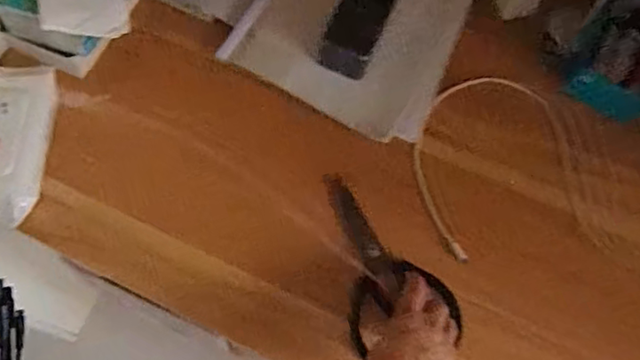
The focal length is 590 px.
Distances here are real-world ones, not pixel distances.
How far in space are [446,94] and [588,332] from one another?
0.950ft

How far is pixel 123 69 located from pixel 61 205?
176 mm

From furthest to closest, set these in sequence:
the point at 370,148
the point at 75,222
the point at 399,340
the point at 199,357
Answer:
the point at 199,357 > the point at 370,148 > the point at 75,222 > the point at 399,340

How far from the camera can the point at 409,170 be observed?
658mm

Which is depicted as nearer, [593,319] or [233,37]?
[593,319]

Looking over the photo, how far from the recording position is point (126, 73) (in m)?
0.678

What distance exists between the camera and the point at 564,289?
2.042ft

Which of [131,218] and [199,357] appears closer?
[131,218]

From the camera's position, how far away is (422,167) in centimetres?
66.0

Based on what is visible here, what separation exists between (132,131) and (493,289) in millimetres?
425

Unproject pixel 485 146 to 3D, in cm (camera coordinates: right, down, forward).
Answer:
(18.2, -3.8, 66.3)

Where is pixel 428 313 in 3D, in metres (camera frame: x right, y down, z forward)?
(0.093, 0.115, 0.525)

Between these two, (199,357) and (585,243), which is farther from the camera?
(199,357)

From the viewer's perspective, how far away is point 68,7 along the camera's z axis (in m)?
0.608

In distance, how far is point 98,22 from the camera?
0.622m

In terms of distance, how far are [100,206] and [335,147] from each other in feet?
0.855

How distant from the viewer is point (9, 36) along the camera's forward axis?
64.6cm

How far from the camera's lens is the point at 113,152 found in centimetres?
65.4

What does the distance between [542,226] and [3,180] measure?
555 millimetres

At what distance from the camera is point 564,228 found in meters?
0.639

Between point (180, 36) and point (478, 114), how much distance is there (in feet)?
1.178

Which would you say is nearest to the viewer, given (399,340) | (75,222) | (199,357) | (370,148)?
(399,340)

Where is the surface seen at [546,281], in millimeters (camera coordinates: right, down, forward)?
(231, 103, 623)
